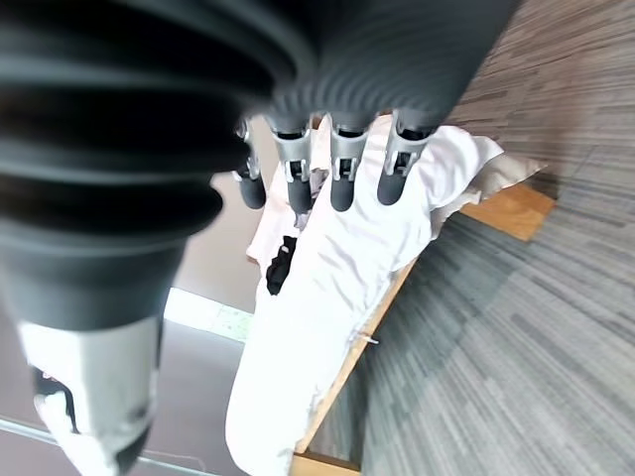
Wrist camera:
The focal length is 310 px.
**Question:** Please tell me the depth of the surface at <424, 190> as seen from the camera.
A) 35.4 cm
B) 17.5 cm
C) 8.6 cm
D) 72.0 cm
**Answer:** D)

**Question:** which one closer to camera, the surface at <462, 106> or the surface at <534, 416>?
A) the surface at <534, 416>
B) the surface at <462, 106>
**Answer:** A)

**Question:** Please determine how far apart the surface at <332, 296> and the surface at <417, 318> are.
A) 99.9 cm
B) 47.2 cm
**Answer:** B)

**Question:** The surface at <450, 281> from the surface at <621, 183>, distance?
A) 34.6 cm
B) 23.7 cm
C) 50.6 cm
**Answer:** C)

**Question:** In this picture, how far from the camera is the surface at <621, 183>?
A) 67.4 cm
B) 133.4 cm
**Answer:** A)

